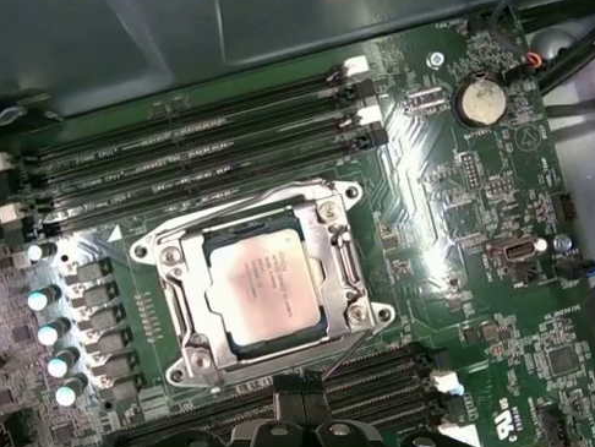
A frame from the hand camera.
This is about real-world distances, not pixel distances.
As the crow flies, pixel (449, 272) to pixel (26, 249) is 18.3 cm.
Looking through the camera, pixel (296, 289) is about 20.6 cm away.
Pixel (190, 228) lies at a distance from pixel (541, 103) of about 16.7 cm.
